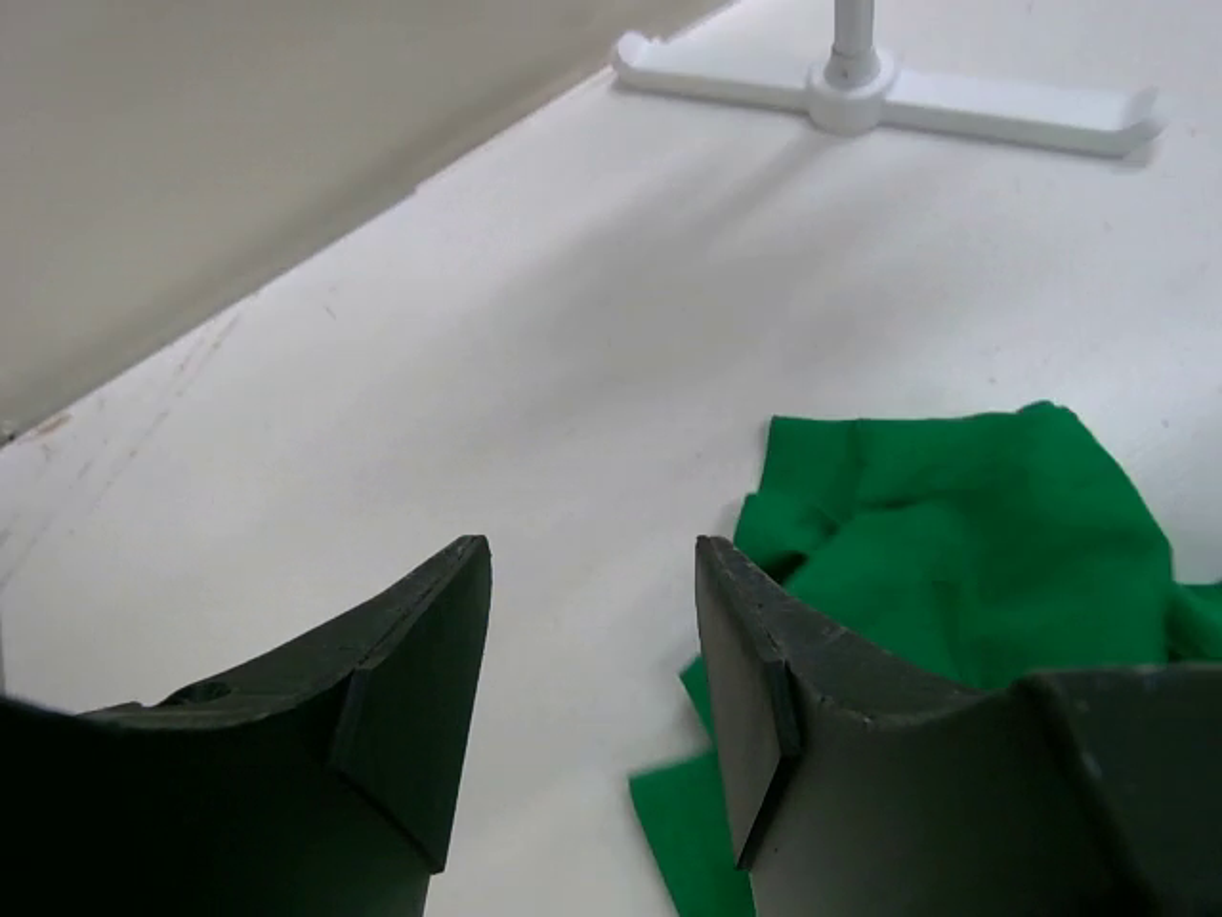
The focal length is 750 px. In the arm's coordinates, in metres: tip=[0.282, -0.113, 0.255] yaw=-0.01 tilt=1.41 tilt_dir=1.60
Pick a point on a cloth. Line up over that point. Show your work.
Cloth: pixel (986, 545)
Where the gripper would land: (730, 745)
Gap right in the image: about 0.127 m
Gap up in the image: about 0.075 m
Image right, in the arm's axes = (cos(yaw), sin(yaw)) = (cos(-0.01), sin(-0.01)) = (1.000, -0.010)
Image up, in the arm's axes = (-sin(yaw), cos(yaw)) = (0.010, 1.000)
Move = gap right * image right + gap up * image up = 0.127 * (1.000, -0.010) + 0.075 * (0.010, 1.000) = (0.128, 0.074) m
Target = tip + move = (0.282, -0.113) + (0.128, 0.074) = (0.410, -0.039) m
Distance to move = sqrt(0.128^2 + 0.074^2) = 0.148 m
Lined up to begin with (within 0.02 m)? 0.148 >= 0.02, so no
